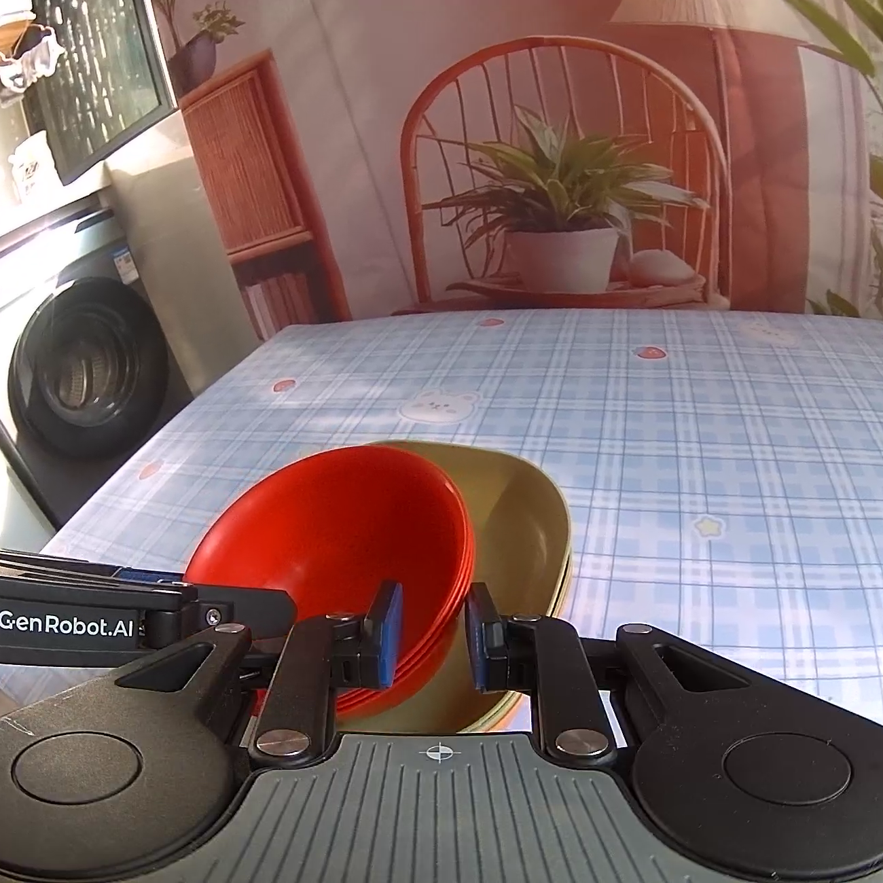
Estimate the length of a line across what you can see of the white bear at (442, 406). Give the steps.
Actual size ≈ 6.2 cm
Opposite edges: (401, 406), (475, 406)
Size in the image = 475 − 401 = 74 px
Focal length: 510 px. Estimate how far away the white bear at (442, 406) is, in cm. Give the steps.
Depth = focal length × actual size ÷ size in the image = 510 × 6.2 ÷ 74 = 42.7 cm
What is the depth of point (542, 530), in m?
0.197
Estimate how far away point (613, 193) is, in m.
0.521
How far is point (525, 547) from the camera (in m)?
0.201
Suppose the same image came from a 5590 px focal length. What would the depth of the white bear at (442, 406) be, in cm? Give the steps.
Depth = focal length × actual size ÷ size in the image = 5590 × 6.2 ÷ 74 = 468.4 cm
